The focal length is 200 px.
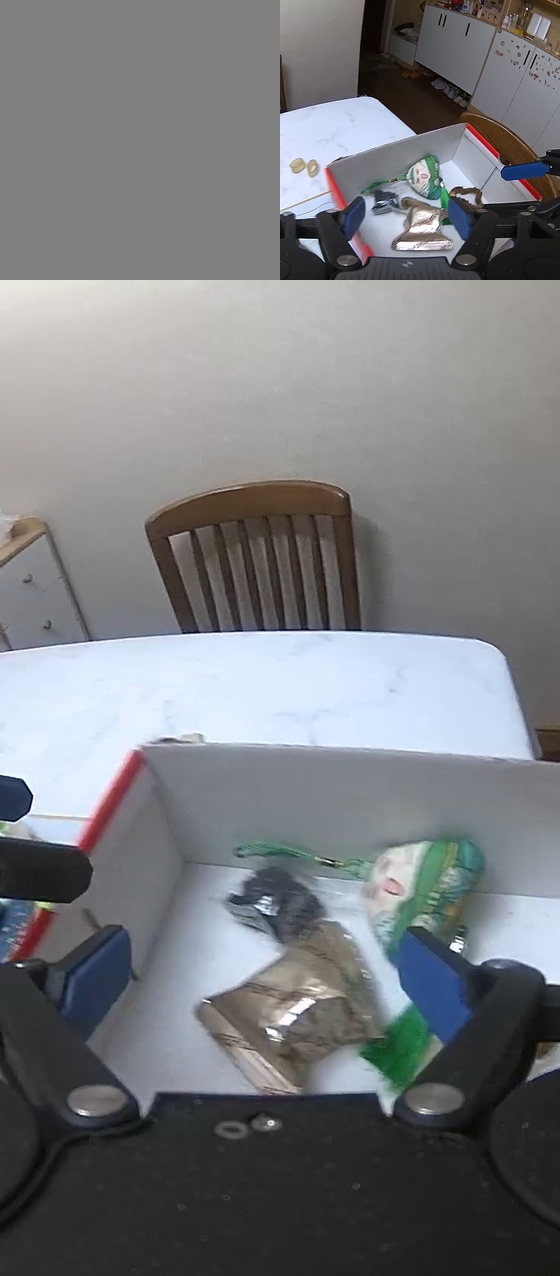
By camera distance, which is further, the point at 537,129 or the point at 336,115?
the point at 537,129

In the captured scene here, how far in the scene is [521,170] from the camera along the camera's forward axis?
21.8cm

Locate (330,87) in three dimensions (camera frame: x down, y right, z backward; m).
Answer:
(-0.362, -0.591, -1.236)

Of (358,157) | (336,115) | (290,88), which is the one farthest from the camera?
(290,88)

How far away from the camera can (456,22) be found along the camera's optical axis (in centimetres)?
189.7

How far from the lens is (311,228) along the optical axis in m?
0.08

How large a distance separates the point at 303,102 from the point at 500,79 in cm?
167.3

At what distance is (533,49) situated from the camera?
1417 millimetres

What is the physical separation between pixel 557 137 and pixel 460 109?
3.622 feet

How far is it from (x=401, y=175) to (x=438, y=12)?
2.26 metres

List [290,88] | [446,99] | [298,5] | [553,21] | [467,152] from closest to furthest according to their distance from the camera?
[467,152] < [298,5] < [290,88] < [553,21] < [446,99]

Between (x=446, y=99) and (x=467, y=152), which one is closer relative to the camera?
(x=467, y=152)

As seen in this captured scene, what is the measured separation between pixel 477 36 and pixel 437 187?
1.89 m

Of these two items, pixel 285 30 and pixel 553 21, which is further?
pixel 553 21

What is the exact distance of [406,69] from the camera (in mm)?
2756

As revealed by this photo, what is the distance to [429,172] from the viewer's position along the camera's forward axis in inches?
14.21

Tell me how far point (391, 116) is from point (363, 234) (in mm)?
338

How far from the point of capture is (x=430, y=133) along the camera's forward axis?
352 mm

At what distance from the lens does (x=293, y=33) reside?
83.2 cm

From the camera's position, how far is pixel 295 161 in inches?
13.68

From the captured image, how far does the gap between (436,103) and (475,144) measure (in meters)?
1.85

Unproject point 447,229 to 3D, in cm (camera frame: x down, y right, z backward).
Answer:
(15.8, 5.1, -33.2)

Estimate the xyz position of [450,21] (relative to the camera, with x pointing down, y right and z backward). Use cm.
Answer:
(-130.3, 35.8, -194.5)
